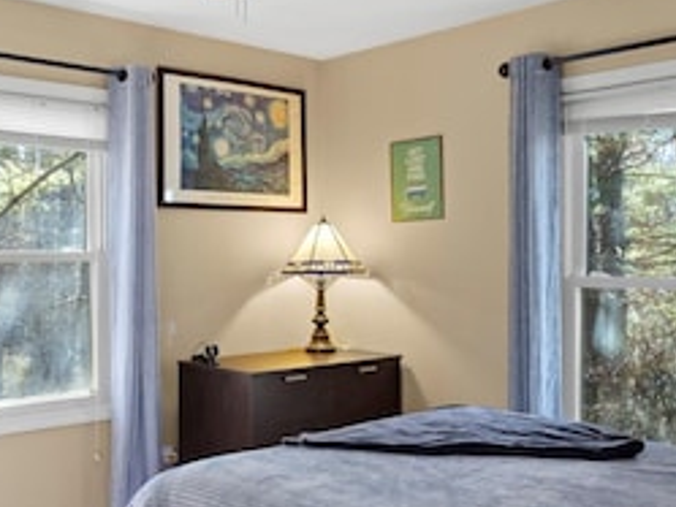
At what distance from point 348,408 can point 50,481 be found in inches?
56.1

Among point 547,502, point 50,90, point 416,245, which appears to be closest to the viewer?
point 547,502

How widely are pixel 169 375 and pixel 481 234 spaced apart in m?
1.58

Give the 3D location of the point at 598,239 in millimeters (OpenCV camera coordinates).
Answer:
(1052, -41, 3843)

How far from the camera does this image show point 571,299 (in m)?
3.86

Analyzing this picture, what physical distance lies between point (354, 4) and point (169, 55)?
0.88 m

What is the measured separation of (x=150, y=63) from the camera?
3905 mm

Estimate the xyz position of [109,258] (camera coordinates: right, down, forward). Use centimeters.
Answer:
(-100, 2, 360)

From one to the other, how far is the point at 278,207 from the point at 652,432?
200 centimetres

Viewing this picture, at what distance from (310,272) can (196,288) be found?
0.59 metres

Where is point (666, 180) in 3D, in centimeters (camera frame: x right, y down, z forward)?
(124, -27, 367)

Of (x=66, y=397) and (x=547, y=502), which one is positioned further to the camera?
(x=66, y=397)

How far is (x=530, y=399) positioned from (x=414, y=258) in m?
0.96

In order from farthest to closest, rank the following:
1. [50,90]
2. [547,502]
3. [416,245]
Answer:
[416,245] > [50,90] > [547,502]

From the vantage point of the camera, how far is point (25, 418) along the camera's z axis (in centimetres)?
335

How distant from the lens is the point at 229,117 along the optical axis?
4.23m

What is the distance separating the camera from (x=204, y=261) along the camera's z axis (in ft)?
13.4

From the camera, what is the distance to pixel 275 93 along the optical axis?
4488 mm

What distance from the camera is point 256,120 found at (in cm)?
437

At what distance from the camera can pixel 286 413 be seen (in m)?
3.71

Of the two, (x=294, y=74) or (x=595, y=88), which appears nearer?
(x=595, y=88)

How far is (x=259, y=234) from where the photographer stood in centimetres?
438
